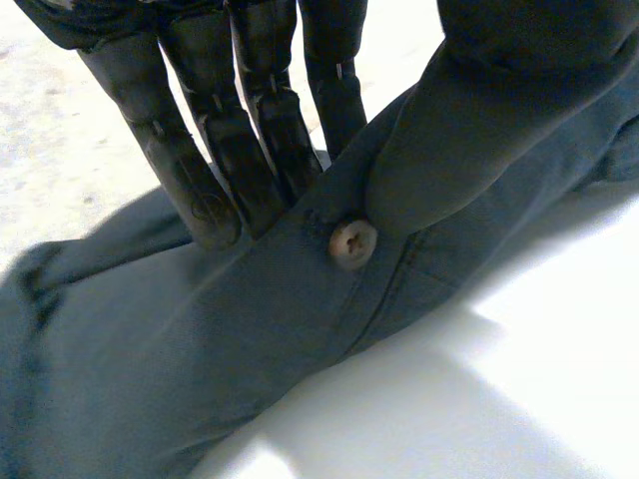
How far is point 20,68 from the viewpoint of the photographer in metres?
0.415

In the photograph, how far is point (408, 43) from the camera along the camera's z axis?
0.640 meters

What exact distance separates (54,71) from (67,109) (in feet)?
0.132

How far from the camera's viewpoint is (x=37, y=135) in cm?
43.1

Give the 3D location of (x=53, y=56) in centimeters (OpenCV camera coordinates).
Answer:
(-29.3, -20.5, 42.6)

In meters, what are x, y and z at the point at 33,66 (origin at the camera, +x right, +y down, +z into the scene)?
(-0.310, -0.191, 0.419)

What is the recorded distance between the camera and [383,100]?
0.508 metres

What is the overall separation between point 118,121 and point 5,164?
125 millimetres

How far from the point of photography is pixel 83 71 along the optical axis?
44.1cm

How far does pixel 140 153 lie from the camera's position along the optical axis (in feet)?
1.579

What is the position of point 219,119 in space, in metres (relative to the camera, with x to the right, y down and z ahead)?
(-0.034, -0.041, 0.130)

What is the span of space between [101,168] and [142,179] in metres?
0.046

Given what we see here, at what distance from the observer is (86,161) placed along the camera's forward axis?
0.456 meters

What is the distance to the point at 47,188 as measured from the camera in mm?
443

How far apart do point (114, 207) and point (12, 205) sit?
0.330 feet

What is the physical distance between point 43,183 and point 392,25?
1.782 feet

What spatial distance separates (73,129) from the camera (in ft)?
1.460

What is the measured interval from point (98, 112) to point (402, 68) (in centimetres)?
43.5
